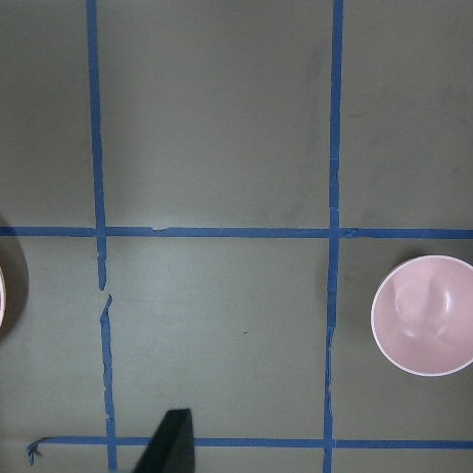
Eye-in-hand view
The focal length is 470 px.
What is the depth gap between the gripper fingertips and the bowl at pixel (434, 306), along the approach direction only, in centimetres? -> about 34.3 centimetres
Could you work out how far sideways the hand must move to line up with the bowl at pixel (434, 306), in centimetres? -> right: 12.9 centimetres
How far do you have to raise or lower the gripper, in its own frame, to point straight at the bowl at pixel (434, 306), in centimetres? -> down: 4.2 centimetres
